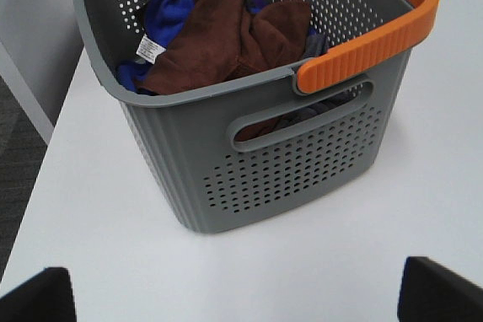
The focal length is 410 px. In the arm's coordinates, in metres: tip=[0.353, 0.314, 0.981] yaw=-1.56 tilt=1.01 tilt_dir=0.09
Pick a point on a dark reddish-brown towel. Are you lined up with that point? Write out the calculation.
Dark reddish-brown towel: pixel (227, 40)
Going straight down, the gripper lands: below the picture
Offset right in the picture ~ -0.024 m
Offset up in the picture ~ 0.372 m
Picture right, in the arm's axes = (cos(yaw), sin(yaw)) = (cos(-1.56), sin(-1.56)) = (0.011, -1.000)
Picture up, in the arm's axes = (-sin(yaw), cos(yaw)) = (1.000, 0.011)
Move = offset right * picture right + offset up * picture up = -0.024 * (0.011, -1.000) + 0.372 * (1.000, 0.011) = (0.372, 0.028) m
Goal = tip + move = (0.353, 0.314) + (0.372, 0.028) = (0.725, 0.342) m
Length of the move = sqrt(0.372**2 + 0.028**2) = 0.373 m
Lined up (within 0.02 m)? 0.373 >= 0.02, so no
